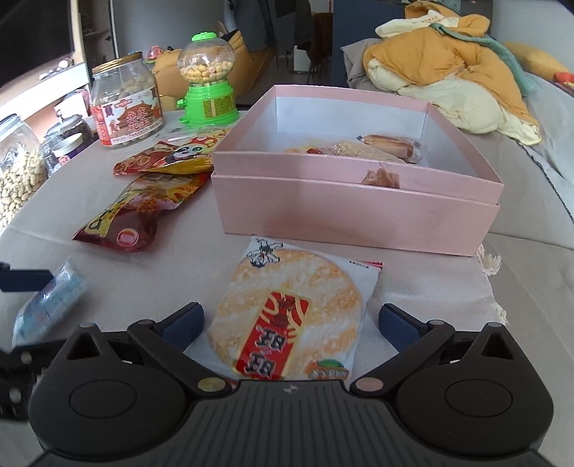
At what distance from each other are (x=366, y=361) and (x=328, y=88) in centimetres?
29.1

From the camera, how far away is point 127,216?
0.187 metres

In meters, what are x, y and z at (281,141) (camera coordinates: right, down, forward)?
(-0.010, -0.119, 0.304)

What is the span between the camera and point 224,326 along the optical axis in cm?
12.9

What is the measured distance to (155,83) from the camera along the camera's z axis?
33.0 centimetres

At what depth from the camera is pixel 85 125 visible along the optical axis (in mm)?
528

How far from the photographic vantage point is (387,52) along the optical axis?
760mm

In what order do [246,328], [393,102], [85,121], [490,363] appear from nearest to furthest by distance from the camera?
[490,363] < [246,328] < [393,102] < [85,121]

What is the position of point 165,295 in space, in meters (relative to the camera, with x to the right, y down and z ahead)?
(-0.081, 0.034, 0.158)

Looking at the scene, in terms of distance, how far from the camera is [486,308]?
145mm

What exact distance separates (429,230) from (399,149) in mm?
128

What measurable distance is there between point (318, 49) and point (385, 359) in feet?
8.783

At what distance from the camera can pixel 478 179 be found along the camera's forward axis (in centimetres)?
13.4

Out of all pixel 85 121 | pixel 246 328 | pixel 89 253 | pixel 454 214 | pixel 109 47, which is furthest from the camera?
pixel 109 47

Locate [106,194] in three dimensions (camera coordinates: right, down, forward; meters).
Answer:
(-0.206, -0.053, 0.244)

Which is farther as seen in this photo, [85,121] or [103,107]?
[85,121]

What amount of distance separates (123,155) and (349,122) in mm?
314

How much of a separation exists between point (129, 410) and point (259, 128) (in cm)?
25.6

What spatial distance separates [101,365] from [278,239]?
0.494ft

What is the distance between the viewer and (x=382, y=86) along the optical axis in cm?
86.2

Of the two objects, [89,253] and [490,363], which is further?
[89,253]

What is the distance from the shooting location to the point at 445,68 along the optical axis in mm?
641

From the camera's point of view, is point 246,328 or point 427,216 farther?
point 427,216
